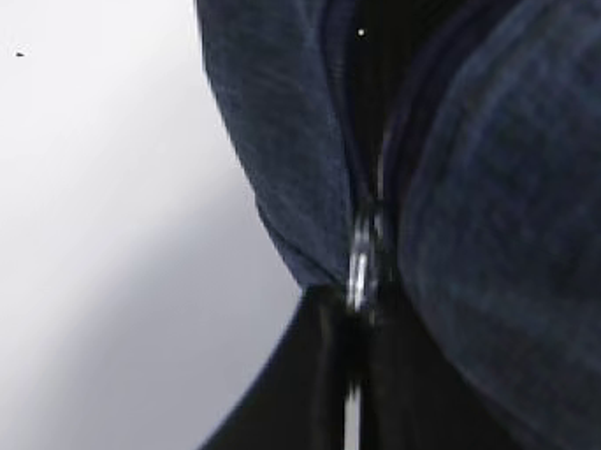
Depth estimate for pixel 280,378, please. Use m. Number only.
0.095
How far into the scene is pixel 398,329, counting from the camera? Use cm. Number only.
10.5
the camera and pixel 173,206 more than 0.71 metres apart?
no
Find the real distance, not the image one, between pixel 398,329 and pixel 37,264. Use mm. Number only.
267
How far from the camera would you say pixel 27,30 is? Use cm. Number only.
44.8
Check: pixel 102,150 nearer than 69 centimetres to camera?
yes
